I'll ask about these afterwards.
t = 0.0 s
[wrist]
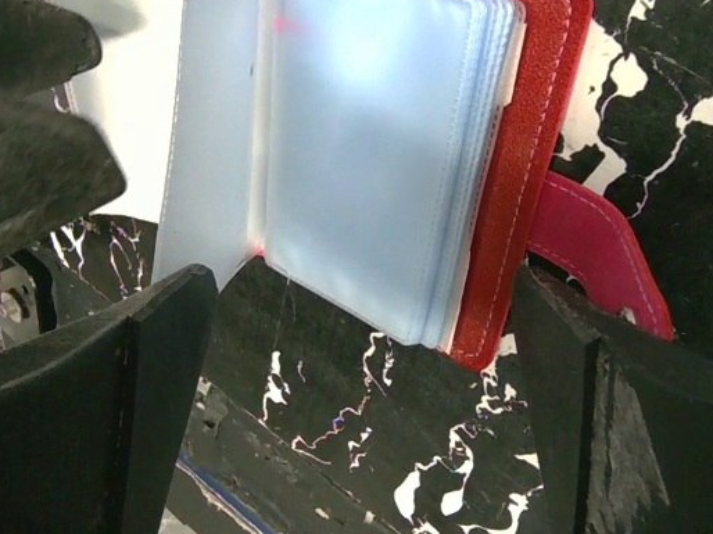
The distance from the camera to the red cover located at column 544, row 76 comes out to 5 inches.
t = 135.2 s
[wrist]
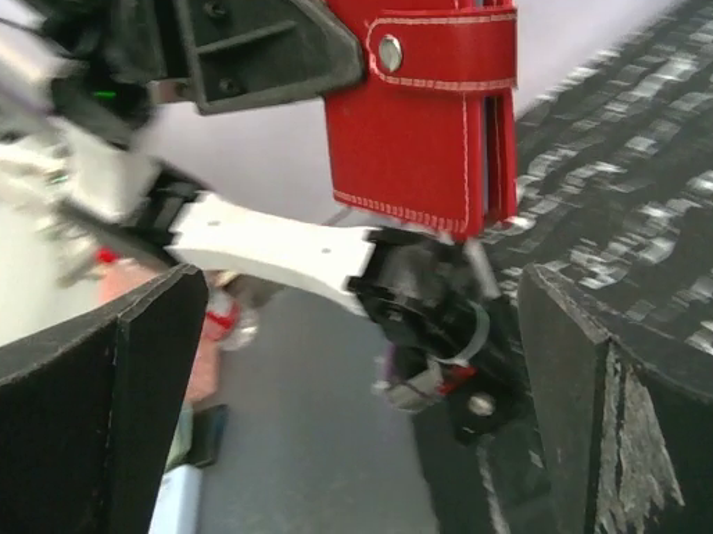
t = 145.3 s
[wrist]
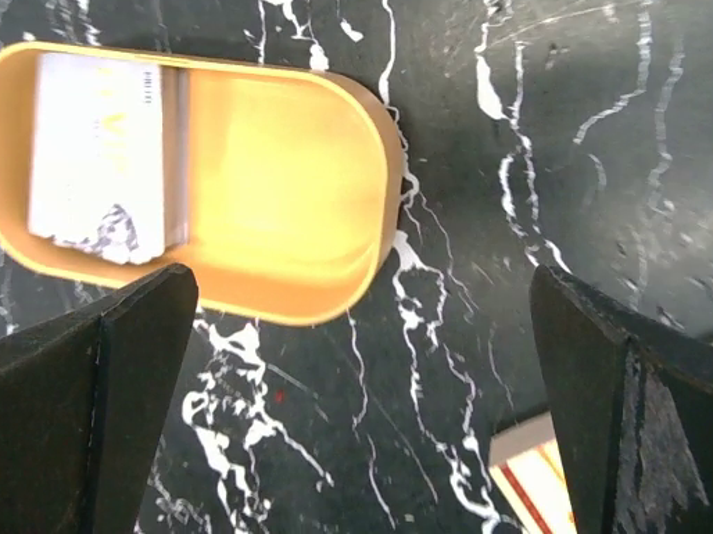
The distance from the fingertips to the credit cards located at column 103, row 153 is 7 inches.
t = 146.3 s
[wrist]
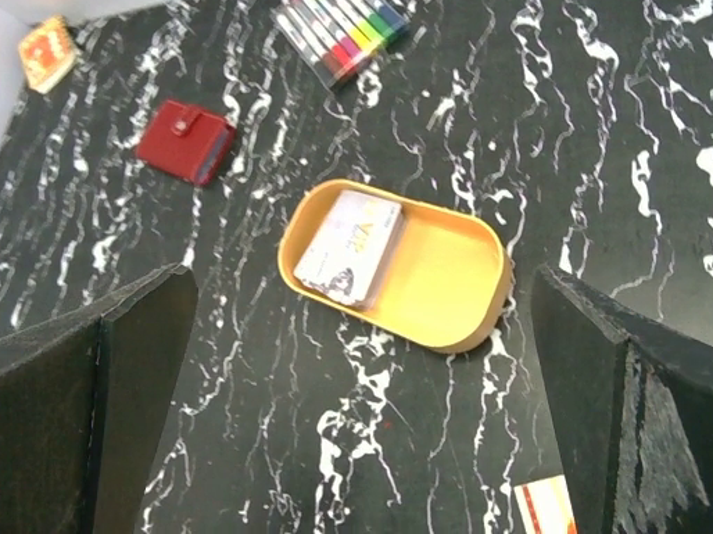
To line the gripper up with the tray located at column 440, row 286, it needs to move 2 inches right.
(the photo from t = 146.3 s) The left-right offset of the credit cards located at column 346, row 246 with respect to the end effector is 1 inch left.
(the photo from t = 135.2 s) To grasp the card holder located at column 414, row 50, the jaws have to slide right.
